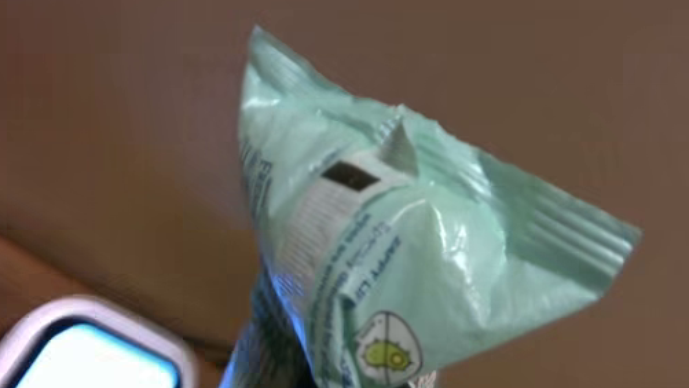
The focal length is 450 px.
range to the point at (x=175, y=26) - 18 cm
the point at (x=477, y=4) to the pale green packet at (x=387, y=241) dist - 13 cm
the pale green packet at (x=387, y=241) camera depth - 7 cm
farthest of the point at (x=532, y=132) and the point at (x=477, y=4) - the point at (x=532, y=132)
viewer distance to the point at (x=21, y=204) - 26 cm
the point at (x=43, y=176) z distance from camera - 24 cm
